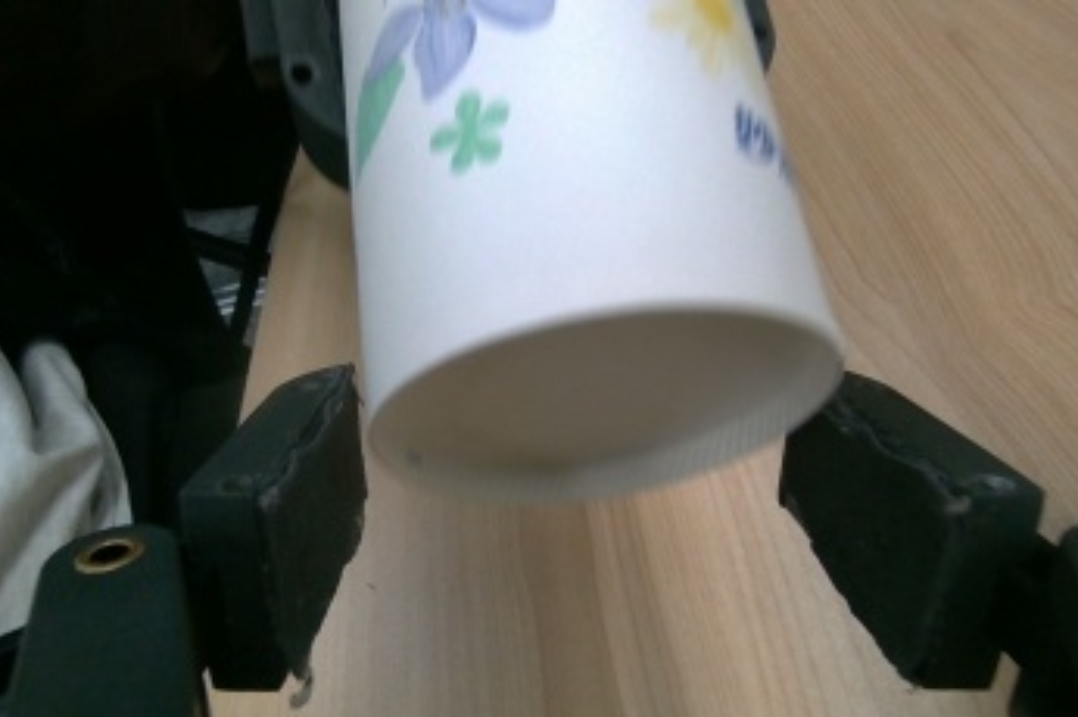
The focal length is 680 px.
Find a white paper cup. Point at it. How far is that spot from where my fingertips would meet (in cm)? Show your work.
Where the fingertips would meet: pixel (572, 413), depth ~ 11.2 cm
White paper cup: pixel (599, 325), depth ~ 7.4 cm
Forward = object depth - fingertip depth = 7.4 - 11.2 = -3.8 cm
Right of the fingertips ~ 0.0 cm
Down from the fingertips ~ -1.2 cm
Total distance = sqrt(forward**2 + right**2 + down**2) = sqrt((-3.8)**2 + 0.0**2 + (-1.2)**2) = 4.0 cm
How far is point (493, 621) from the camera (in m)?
0.205
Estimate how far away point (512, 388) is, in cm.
8.5
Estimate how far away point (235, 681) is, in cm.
7.0
